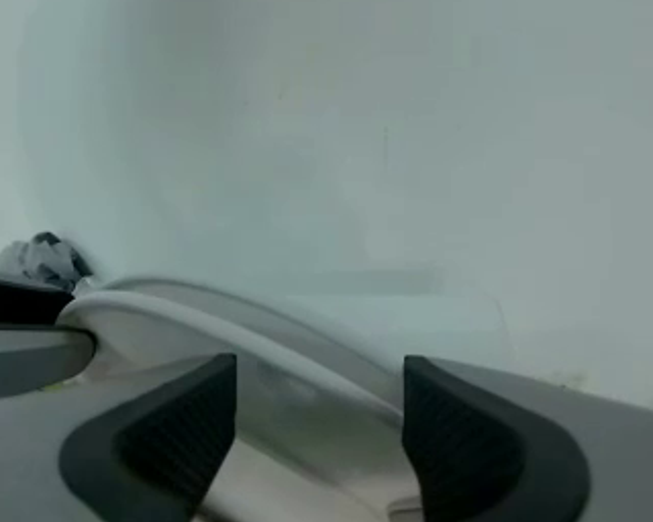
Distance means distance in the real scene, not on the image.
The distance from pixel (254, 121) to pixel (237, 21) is 11.0 centimeters.
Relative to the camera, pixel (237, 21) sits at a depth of 24.7 centimeters.
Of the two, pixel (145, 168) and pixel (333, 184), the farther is pixel (145, 168).
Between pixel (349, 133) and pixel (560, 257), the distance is 26.4 centimeters.
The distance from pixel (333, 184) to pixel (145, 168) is 27.6 centimeters.
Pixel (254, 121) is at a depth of 30.4 centimeters.
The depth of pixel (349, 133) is 28.5 centimeters.
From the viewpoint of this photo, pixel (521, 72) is 21.2 centimeters away.
